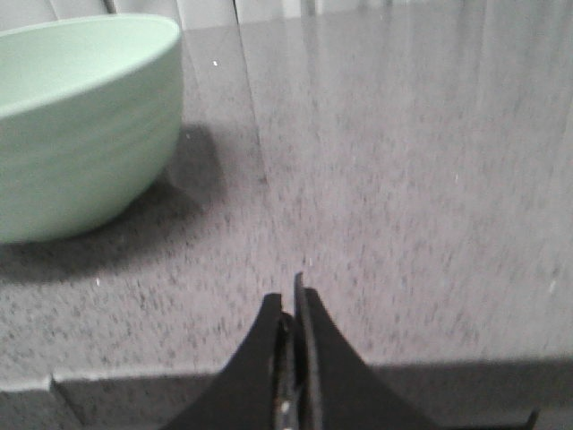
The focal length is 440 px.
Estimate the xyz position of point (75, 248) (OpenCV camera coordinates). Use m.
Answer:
(-0.126, 0.027, 0.269)

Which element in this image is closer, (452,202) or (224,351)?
(224,351)

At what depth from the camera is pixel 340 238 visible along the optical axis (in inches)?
9.87

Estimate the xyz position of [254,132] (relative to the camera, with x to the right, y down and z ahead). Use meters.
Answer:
(-0.025, -0.062, 0.379)

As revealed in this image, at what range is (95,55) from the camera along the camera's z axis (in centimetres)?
34.4

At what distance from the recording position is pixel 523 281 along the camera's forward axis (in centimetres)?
21.1

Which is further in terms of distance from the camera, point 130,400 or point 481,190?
point 481,190

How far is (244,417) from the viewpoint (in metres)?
0.06

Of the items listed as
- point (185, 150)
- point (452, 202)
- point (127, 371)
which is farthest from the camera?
point (185, 150)

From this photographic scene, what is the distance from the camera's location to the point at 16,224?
223mm

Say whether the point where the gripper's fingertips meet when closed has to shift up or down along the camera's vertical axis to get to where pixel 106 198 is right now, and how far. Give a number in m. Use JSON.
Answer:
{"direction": "up", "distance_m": 0.035}

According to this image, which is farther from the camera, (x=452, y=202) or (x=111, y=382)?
(x=452, y=202)

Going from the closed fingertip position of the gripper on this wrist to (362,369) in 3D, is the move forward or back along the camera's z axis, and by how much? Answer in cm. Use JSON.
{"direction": "back", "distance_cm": 3.9}

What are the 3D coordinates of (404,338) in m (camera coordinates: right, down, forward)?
(0.052, 0.058, 0.193)

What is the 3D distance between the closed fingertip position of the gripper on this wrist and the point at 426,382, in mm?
101

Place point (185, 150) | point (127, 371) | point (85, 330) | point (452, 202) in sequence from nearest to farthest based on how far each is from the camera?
point (127, 371) < point (85, 330) < point (452, 202) < point (185, 150)

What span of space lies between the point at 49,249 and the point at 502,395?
255mm

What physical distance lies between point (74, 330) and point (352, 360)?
0.18 m

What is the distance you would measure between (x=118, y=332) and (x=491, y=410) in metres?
0.17

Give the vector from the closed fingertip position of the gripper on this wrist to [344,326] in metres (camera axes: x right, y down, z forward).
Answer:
(0.025, 0.024, 0.085)

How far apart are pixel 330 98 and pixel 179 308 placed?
0.892 ft

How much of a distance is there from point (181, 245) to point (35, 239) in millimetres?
78

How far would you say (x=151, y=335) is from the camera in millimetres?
208

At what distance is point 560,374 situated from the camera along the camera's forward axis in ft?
0.60

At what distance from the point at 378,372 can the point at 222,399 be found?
134 mm

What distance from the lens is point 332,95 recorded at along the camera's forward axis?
16.87 inches

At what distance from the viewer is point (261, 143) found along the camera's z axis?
14.17 inches
